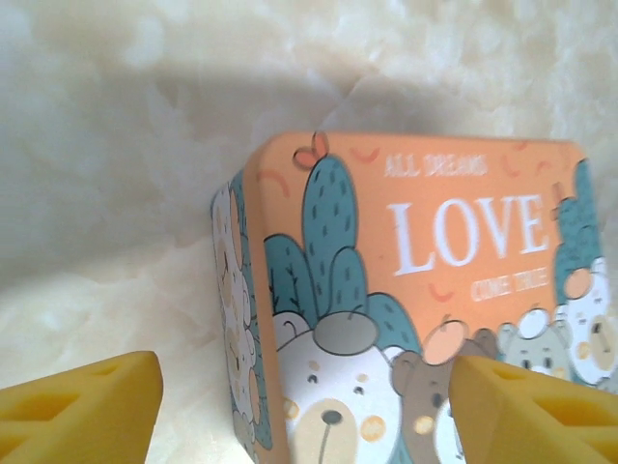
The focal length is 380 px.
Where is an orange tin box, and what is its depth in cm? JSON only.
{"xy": [380, 256], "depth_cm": 12.6}
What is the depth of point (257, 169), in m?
0.112
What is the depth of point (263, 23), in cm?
19.7
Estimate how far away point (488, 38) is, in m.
0.274
